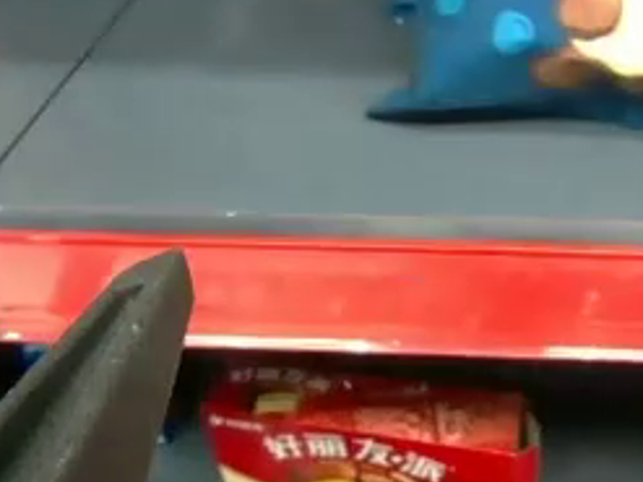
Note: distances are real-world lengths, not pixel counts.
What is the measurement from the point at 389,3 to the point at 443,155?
0.14 meters

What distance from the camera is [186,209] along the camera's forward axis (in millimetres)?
324

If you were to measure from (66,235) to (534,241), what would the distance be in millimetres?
168

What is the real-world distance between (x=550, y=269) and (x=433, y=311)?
0.05 meters

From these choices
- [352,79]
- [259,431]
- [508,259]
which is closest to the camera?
[508,259]

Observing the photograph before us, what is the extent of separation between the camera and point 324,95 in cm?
38.4

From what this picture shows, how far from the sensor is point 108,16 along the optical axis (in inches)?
18.12

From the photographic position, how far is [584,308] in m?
0.31

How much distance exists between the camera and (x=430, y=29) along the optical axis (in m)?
0.34

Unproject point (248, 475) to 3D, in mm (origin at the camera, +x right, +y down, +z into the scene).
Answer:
(-57, 192, 701)

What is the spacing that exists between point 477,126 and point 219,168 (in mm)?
106

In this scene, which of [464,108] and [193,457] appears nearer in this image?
[464,108]

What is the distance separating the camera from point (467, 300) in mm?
314

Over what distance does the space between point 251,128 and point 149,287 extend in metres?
0.26

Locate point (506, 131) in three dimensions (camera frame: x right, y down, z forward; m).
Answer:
(0.078, -0.046, 0.352)

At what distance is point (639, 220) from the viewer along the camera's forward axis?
0.30 m

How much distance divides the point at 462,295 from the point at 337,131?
0.09 meters

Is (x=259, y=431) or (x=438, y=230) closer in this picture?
(x=438, y=230)

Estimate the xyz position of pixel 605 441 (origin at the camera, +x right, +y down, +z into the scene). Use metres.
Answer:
(0.259, 0.183, 0.739)

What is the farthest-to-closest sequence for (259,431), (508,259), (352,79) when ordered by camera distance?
(259,431), (352,79), (508,259)

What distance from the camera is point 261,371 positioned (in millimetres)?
688

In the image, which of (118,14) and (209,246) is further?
(118,14)

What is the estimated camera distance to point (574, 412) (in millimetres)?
764
